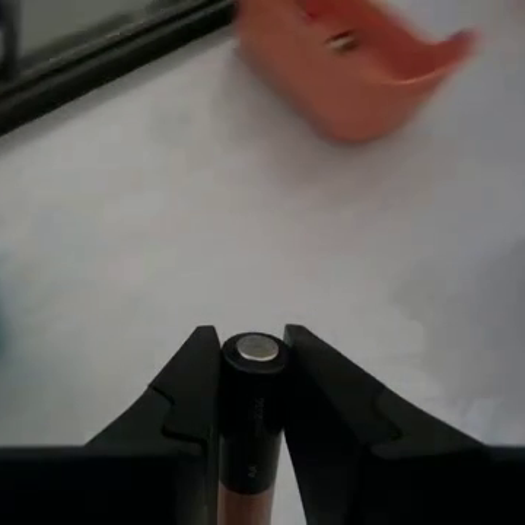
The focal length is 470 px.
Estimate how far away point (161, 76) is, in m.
0.332
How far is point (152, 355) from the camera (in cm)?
23.4
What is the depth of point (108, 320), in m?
0.240
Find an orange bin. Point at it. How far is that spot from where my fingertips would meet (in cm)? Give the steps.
Where the fingertips would meet: pixel (248, 349), depth ≈ 11.0 cm
Orange bin: pixel (344, 64), depth ≈ 26.9 cm
Ahead = object depth - fingertip depth = 26.9 - 11.0 = 15.9 cm
Right of the fingertips ≈ 7.0 cm
Down from the fingertips ≈ -13.5 cm
Straight-line distance = sqrt(ahead^2 + right^2 + down^2) = sqrt(15.9^2 + 7.0^2 + (-13.5)^2) = 22.0 cm
